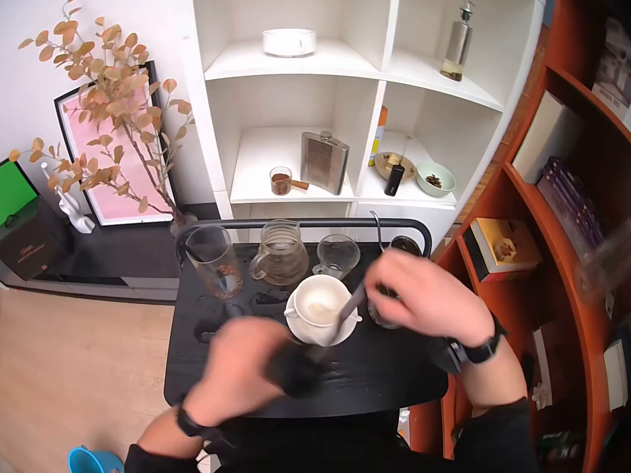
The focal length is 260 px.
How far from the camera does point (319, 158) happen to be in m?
0.658

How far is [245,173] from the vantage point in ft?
2.442

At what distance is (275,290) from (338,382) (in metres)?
0.241

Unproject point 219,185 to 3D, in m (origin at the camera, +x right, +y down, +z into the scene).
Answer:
(-0.243, -0.133, 0.631)

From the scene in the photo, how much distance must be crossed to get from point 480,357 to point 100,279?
5.179ft

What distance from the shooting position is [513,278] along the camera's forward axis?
717mm

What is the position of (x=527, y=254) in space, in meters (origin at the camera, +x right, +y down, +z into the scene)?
(0.792, 0.051, 0.730)

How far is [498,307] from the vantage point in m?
0.736

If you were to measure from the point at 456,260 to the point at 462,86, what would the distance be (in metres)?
0.562

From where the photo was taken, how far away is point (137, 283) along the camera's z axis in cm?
106.8

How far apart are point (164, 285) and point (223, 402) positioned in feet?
3.789

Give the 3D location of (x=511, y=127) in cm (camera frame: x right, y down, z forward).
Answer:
(53.3, -29.4, 50.8)

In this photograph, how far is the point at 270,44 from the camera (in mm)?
433

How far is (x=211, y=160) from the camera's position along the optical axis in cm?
56.6

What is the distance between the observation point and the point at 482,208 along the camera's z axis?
698 mm

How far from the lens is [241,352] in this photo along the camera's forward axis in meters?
0.220
